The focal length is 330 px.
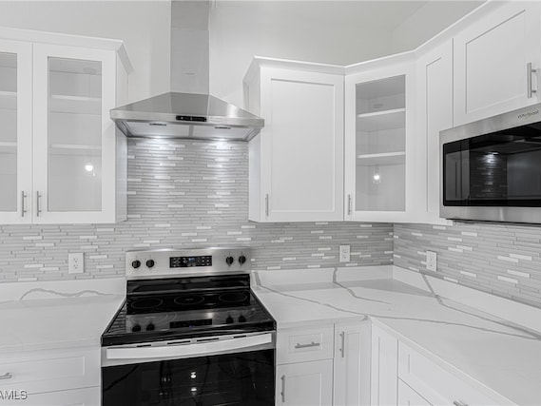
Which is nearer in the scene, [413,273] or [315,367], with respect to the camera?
[315,367]

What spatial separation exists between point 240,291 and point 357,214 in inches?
33.6

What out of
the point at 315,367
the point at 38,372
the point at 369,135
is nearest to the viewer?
the point at 38,372

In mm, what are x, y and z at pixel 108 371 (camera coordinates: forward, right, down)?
(1360, -661, 688)

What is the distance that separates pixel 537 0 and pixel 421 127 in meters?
0.69

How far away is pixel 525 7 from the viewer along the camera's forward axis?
1.17 m

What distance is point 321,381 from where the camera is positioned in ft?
5.35

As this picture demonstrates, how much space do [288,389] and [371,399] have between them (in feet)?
1.47

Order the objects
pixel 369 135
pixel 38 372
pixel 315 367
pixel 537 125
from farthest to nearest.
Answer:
pixel 369 135, pixel 315 367, pixel 38 372, pixel 537 125

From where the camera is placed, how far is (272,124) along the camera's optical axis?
1888 millimetres

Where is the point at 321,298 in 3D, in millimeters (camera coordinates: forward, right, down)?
(1947, 297, 551)

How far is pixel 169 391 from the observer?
4.65ft

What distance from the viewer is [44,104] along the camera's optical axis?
1.59 metres

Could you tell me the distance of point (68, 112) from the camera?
1.64 m

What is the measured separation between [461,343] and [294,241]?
3.70 feet

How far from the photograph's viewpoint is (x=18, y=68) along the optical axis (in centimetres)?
156

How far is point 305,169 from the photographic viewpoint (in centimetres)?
194

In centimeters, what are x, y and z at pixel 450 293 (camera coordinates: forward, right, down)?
(193, 103, 52)

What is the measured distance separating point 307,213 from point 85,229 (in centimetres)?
128

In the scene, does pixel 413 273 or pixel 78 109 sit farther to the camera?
pixel 413 273

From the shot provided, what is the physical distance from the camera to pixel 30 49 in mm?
1566

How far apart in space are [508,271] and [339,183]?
920 mm
